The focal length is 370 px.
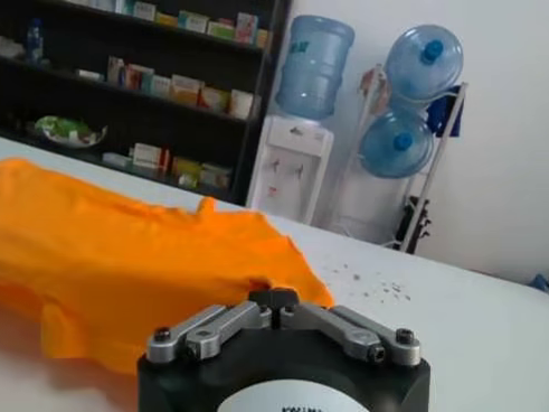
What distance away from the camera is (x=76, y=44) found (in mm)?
1913

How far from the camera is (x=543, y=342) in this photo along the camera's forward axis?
0.47 metres

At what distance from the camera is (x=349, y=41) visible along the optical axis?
1.51 metres

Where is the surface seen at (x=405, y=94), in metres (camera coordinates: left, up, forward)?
(-0.510, 0.436, 1.463)

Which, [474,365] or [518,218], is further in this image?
[518,218]

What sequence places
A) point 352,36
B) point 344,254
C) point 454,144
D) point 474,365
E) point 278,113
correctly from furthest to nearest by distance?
1. point 454,144
2. point 278,113
3. point 352,36
4. point 344,254
5. point 474,365

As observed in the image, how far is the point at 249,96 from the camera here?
1649mm

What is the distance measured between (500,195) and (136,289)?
6.757ft

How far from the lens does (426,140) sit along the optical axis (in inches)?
57.61

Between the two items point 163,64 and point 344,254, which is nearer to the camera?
point 344,254

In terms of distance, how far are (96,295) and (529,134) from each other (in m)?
2.10

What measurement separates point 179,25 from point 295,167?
2.865 ft

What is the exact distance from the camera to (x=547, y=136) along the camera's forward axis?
1.80 metres

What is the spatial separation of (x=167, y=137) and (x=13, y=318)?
1800 mm

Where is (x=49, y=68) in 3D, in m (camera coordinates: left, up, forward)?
(1.116, 0.680, 1.745)

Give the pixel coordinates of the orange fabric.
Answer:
[94, 262]

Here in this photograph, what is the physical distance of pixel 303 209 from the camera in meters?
1.66

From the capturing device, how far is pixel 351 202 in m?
1.97
